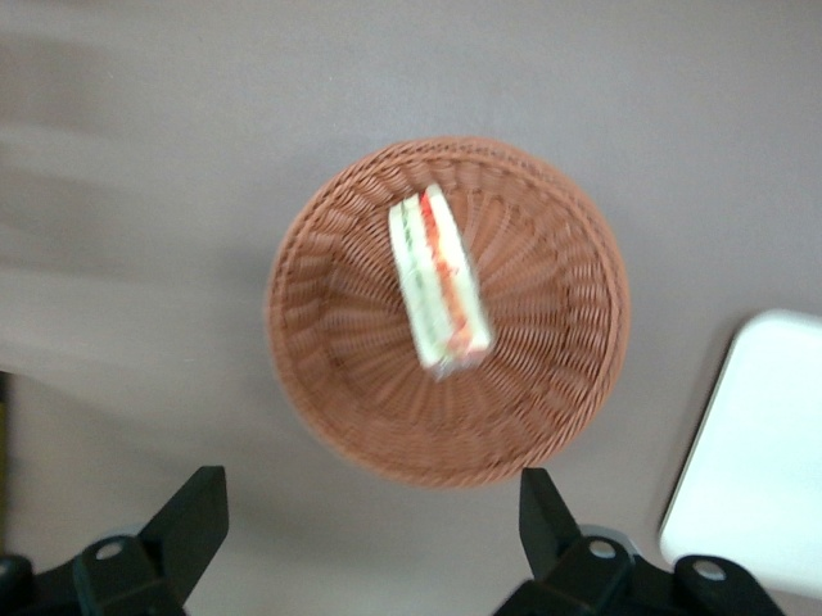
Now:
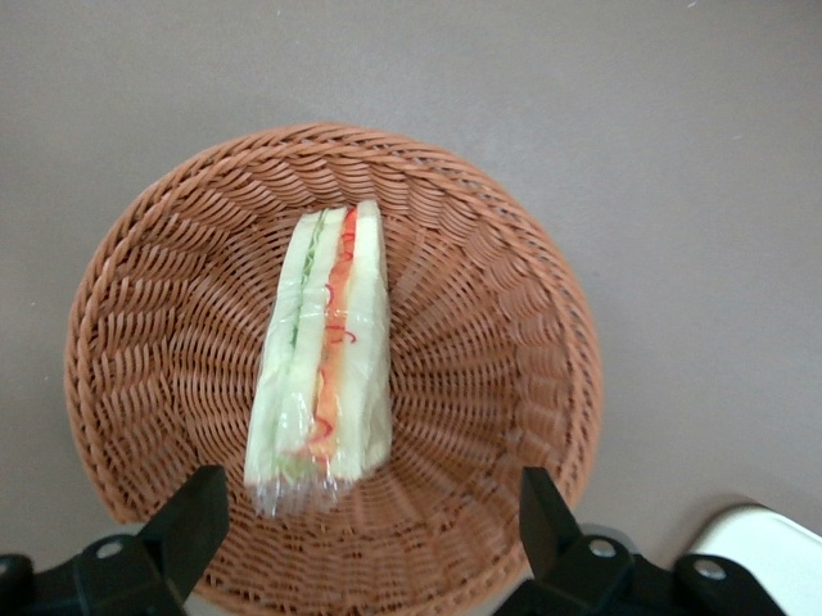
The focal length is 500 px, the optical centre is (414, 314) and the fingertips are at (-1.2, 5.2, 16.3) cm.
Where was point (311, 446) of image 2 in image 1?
[456, 335]
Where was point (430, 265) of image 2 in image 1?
[481, 216]
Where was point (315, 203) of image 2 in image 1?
[393, 198]
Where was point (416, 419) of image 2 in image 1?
[502, 324]
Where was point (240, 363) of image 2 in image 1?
[373, 322]
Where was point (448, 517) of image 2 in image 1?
[543, 386]
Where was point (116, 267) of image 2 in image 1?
[286, 278]
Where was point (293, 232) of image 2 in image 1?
[388, 221]
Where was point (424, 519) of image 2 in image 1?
[527, 392]
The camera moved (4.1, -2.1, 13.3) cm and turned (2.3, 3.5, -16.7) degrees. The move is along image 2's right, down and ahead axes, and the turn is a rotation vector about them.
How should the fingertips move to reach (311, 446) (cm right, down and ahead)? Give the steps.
Same point in image 1: (456, 335)
Lens distortion: small
With the camera's turn undone = (456, 335) rotated by (-2.3, -3.5, 16.7) degrees = (415, 362)
Disparity in x = 415 − 311 = 104 px
Pixels from centre = 415 − 414 = 1 px
Depth = (focal length × move right − pixels from centre × move ahead) / disparity = (500 × 4.1 − 1 × 13.3) / 104 = (2050 − 13.3) / 104 = 2036.7 / 104 = 19.6 cm
Right of the camera = (x − centre x) × depth / focal length = (311 − 414) × 19.6 / 500 = -4.0 cm
Down from the camera = (y − centre y) × depth / focal length = (446 − 314) × 19.6 / 500 = 5.2 cm
Offset = (right, down, depth) − fingertips = (-4.0, 5.2, 19.6) − (-1.2, 5.2, 16.3) = (-2.8, 0.0, 3.3) cm
Between the fingers? no
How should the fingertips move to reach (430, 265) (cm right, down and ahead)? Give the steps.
Same point in image 1: (481, 216)
Lens distortion: small
With the camera's turn undone = (481, 216) rotated by (-2.3, -3.5, 16.7) degrees = (472, 256)
Disparity in x = 472 − 430 = 42 px
Pixels from centre = 472 − 414 = 58 px
Depth = (focal length × move right − pixels from centre × move ahead) / disparity = (500 × 4.1 − 58 × 13.3) / 42 = (2050 − 771.4) / 42 = 1278.6 / 42 = 30.4 cm
Right of the camera = (x − centre x) × depth / focal length = (430 − 414) × 30.4 / 500 = 1.0 cm
Down from the camera = (y − centre y) × depth / focal length = (265 − 314) × 30.4 / 500 = -3.0 cm
Offset = (right, down, depth) − fingertips = (1.0, -3.0, 30.4) − (-1.2, 5.2, 16.3) = (2.2, -8.2, 14.1) cm
Between the fingers? no
